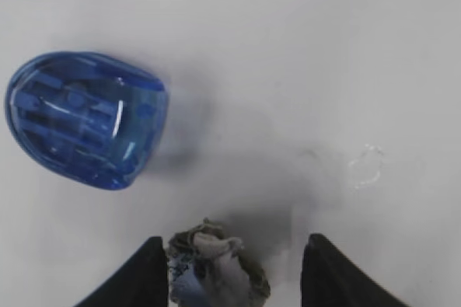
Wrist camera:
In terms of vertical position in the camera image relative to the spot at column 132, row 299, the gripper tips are further up.
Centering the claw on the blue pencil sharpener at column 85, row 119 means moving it 0.04 m to the left and 0.04 m up.
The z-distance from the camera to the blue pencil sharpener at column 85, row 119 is 0.11 m.
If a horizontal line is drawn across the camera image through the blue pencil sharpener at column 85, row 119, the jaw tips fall below it.
